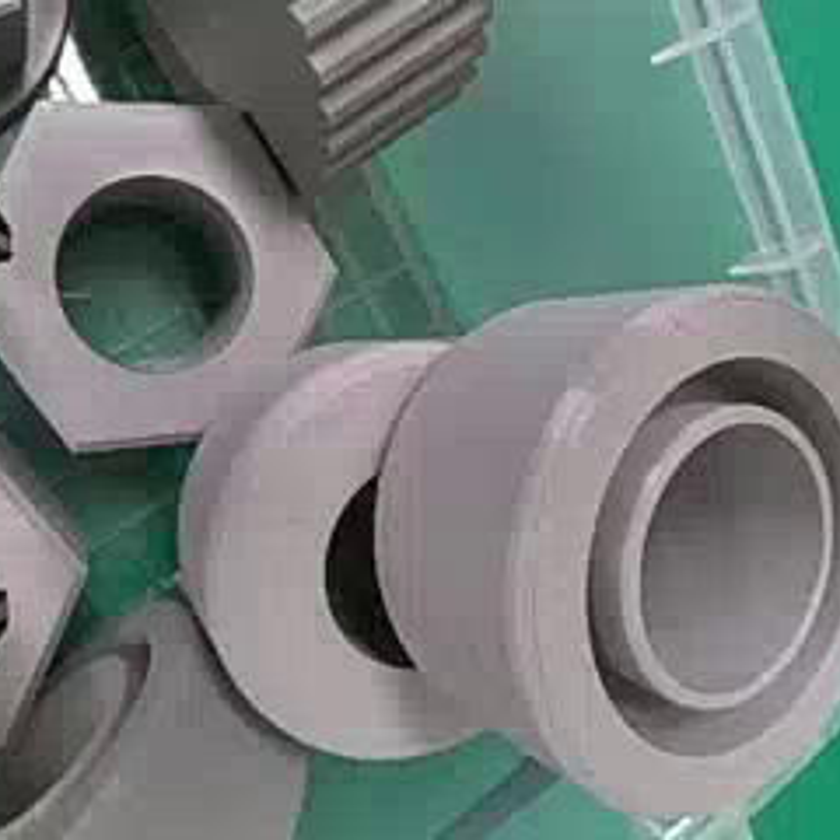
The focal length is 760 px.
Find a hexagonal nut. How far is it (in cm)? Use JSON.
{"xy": [162, 159], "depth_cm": 19.2}
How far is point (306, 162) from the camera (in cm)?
18.7
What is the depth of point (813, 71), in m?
0.334
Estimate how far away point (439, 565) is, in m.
0.135
